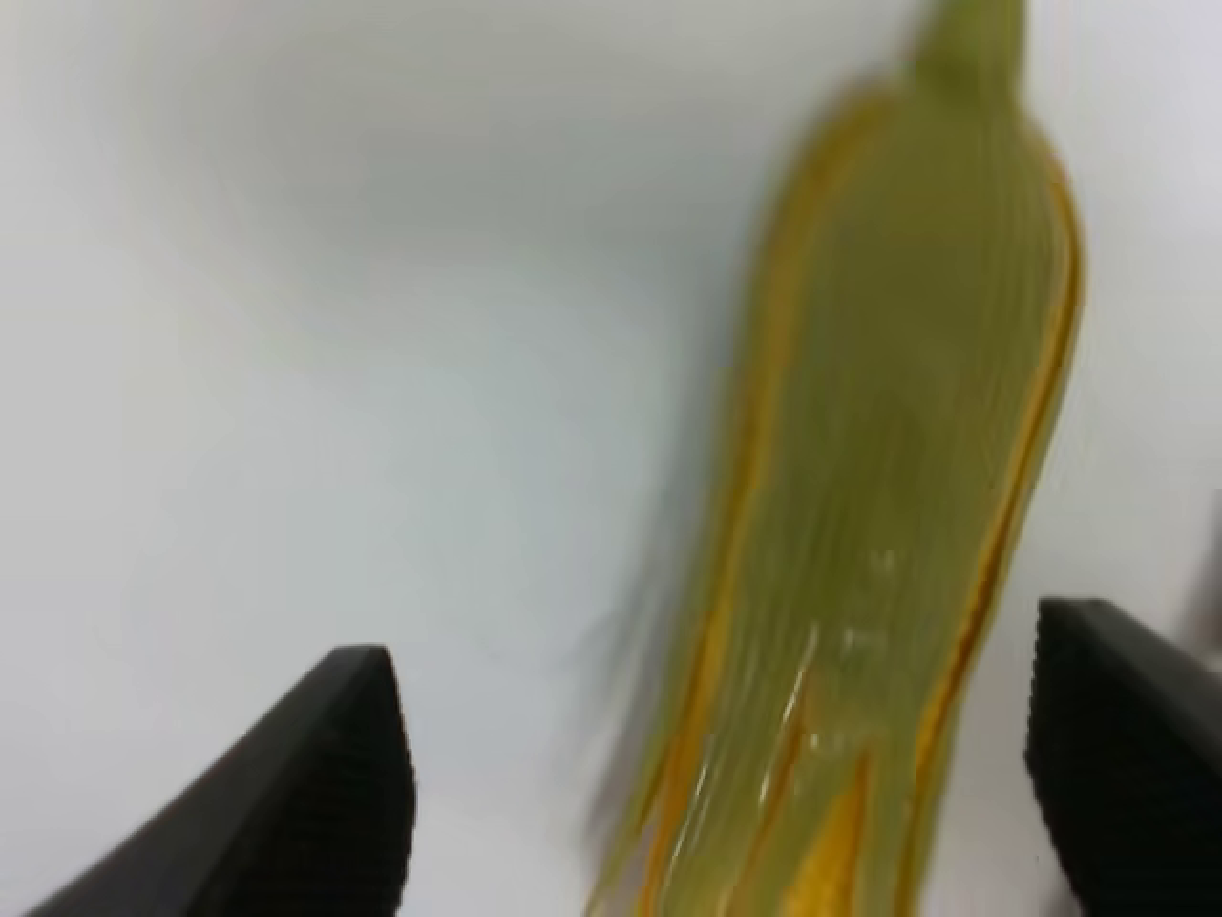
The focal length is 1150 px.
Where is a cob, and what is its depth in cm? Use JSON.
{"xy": [879, 518], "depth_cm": 19.4}
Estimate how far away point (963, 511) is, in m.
0.19
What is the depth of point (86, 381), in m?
0.23
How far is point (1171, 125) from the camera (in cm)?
18.0
